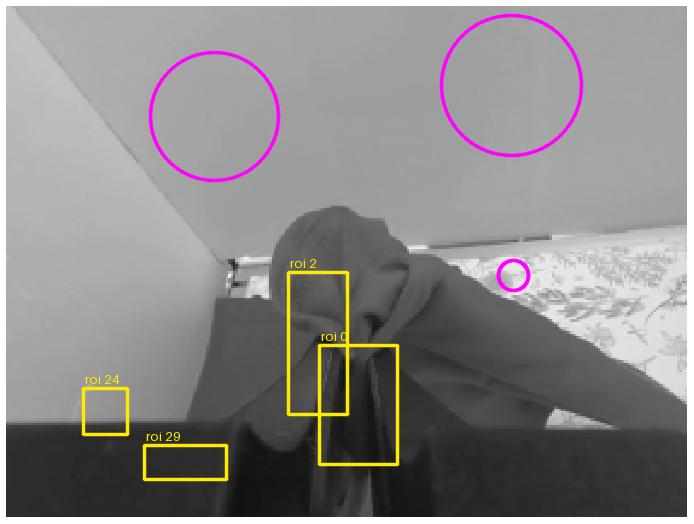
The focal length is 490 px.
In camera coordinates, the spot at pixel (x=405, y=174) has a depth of eighteen inches.
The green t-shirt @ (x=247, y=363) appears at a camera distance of nineteen inches.
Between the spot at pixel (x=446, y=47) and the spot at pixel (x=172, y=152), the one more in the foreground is the spot at pixel (x=446, y=47).
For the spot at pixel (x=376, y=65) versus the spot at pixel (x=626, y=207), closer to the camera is the spot at pixel (x=376, y=65).
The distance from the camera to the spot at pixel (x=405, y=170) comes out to eighteen inches.
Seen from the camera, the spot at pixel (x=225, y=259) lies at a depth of twenty-four inches.
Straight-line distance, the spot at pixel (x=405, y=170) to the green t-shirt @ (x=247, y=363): nine inches.
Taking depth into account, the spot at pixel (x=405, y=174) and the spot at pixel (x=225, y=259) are ten inches apart.
